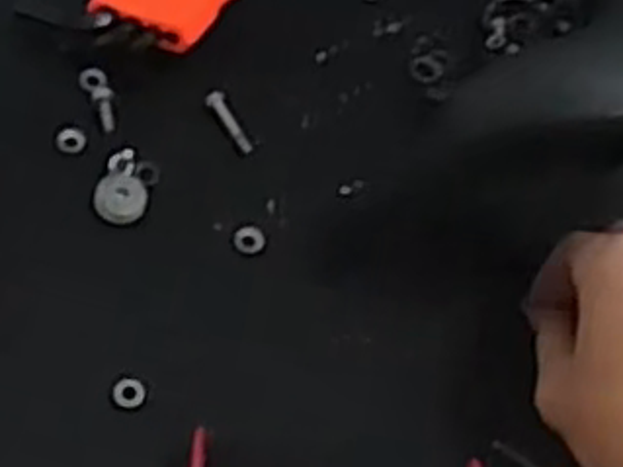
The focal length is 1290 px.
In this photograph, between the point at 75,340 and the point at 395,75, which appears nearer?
the point at 75,340

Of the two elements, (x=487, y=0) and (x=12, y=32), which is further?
(x=487, y=0)

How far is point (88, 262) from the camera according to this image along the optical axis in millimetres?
521

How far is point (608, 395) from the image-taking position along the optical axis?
440mm

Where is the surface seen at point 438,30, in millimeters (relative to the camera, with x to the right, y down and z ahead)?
(57, -93, 619)

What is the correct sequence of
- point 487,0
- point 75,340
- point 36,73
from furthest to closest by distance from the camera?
point 487,0, point 36,73, point 75,340

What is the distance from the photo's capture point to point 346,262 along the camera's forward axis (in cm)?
53.7

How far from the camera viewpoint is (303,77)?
0.594 metres

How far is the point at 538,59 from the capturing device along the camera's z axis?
49.1cm

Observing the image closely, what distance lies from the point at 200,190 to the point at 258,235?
3.3 centimetres

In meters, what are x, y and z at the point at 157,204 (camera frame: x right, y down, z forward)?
(-0.066, -0.013, 0.545)

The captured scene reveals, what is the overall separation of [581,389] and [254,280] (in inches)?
5.50

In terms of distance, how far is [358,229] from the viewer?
0.549 metres

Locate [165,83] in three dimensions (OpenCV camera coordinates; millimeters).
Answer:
(-66, -67, 576)

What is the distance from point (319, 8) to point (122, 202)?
148 millimetres

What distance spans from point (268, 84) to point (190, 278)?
10.9cm

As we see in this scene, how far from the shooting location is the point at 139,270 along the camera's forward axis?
1.722 feet

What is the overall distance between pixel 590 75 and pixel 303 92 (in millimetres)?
148

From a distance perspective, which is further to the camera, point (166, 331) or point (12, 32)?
point (12, 32)

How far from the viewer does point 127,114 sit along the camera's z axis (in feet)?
1.849

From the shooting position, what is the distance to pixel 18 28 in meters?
0.573

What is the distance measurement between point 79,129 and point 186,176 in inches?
2.02

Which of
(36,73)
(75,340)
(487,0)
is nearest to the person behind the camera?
(75,340)
